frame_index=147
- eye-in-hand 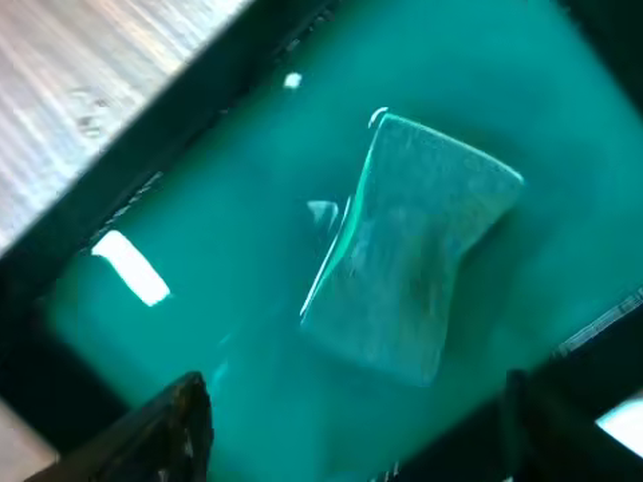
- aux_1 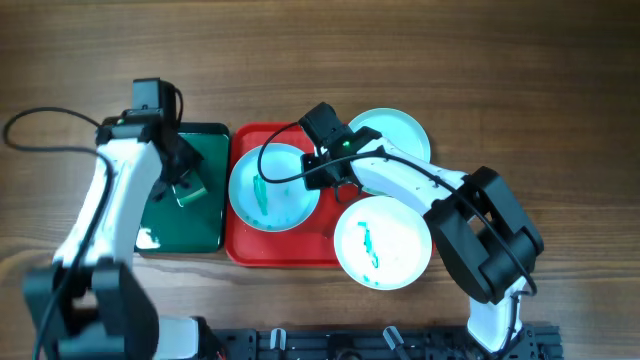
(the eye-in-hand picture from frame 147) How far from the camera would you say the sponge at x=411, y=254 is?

16.1 centimetres

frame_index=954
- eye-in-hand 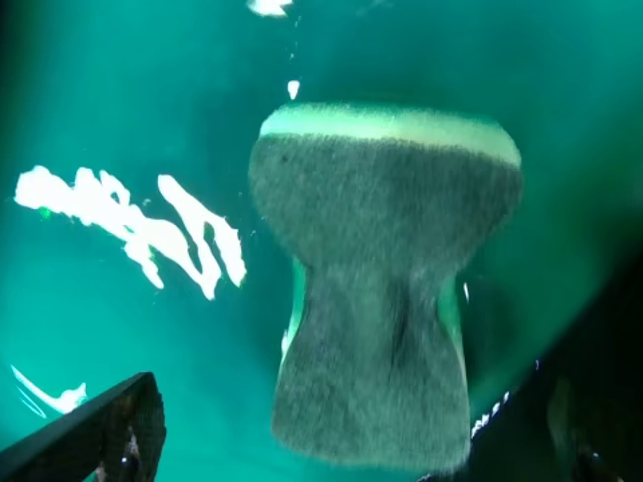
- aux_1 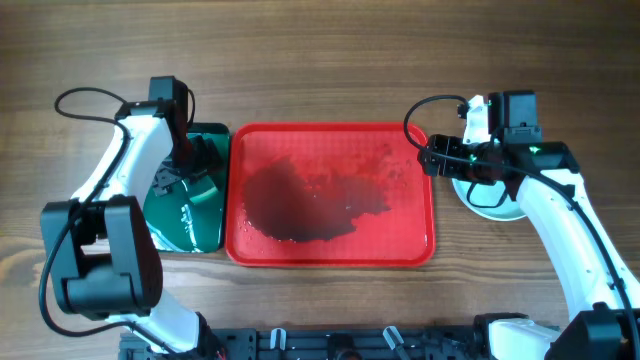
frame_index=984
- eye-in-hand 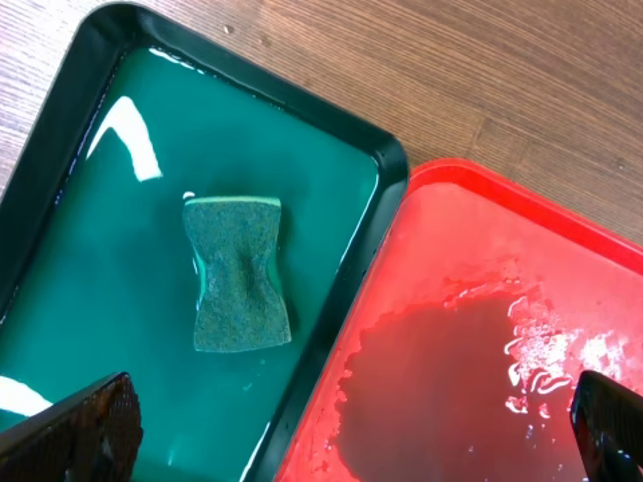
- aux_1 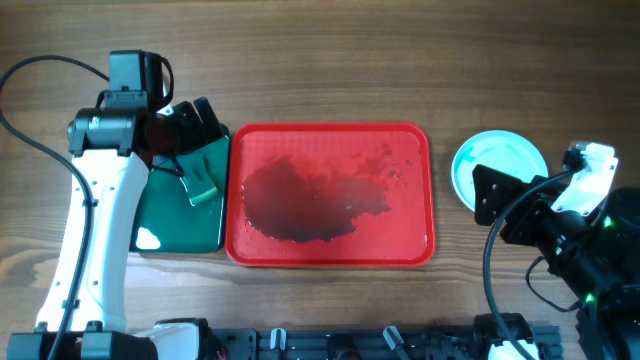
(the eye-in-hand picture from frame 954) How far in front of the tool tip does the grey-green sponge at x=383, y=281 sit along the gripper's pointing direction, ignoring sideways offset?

1.0 centimetres

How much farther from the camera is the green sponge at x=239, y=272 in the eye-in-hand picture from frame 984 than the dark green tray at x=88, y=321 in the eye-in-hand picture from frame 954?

10.8 centimetres

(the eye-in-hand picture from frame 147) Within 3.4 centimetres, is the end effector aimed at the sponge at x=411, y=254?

yes

